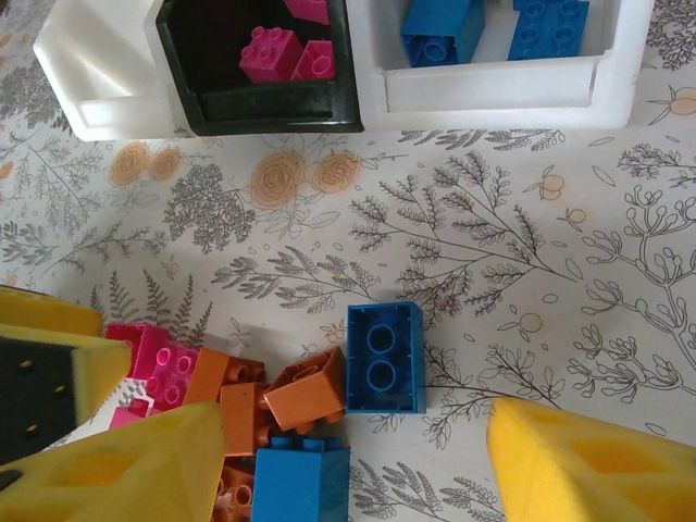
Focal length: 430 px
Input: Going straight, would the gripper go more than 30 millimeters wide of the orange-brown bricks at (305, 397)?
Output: Yes
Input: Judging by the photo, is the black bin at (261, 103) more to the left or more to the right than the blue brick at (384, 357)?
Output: Left
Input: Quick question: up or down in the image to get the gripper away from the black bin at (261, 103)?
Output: Down
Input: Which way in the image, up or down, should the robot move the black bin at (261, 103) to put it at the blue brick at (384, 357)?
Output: Down
